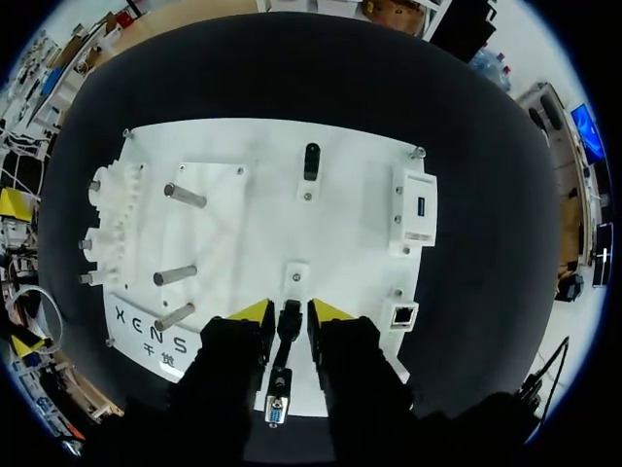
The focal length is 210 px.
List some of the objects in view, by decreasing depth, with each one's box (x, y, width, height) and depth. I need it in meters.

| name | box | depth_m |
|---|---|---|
| white plastic board | [104, 119, 319, 297] | 0.139 |
| metal peg | [163, 183, 44, 25] | 0.096 |
| metal peg | [154, 266, 43, 20] | 0.093 |
| metal peg | [154, 304, 41, 28] | 0.091 |

